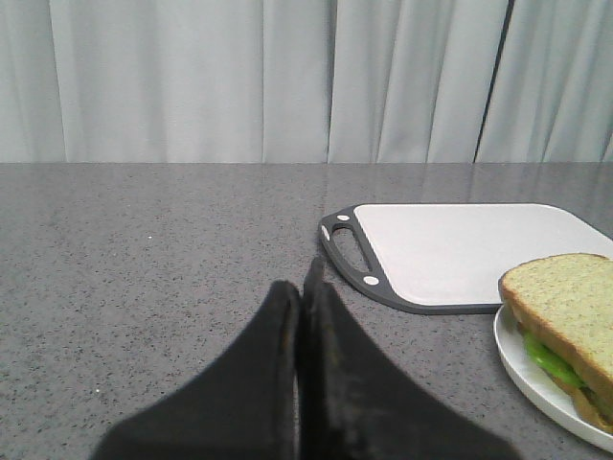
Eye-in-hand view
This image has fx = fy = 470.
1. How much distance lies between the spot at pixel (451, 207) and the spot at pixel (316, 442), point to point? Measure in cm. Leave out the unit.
61.4
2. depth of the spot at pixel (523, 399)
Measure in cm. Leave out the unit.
34.4
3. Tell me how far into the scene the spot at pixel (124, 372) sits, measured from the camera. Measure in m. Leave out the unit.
0.350
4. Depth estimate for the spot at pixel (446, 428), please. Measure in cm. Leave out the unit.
6.0
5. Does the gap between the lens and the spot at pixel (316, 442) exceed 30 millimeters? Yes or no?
Yes.
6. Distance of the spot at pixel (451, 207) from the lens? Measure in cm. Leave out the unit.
65.6
